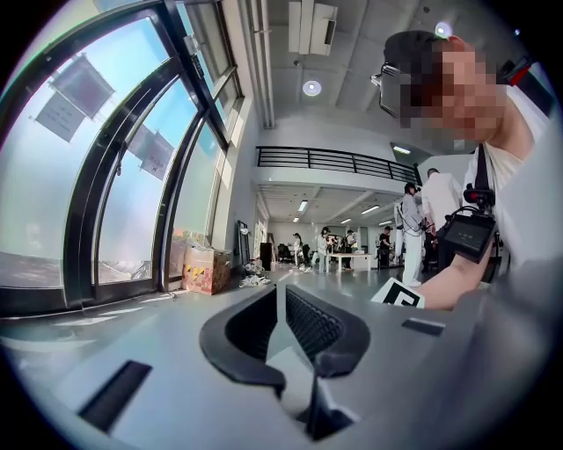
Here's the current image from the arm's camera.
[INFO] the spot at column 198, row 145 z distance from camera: 1.58m
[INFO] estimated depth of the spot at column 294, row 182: 3.50m
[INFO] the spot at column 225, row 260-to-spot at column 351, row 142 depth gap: 2.13m
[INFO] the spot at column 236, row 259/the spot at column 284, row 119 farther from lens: the spot at column 284, row 119
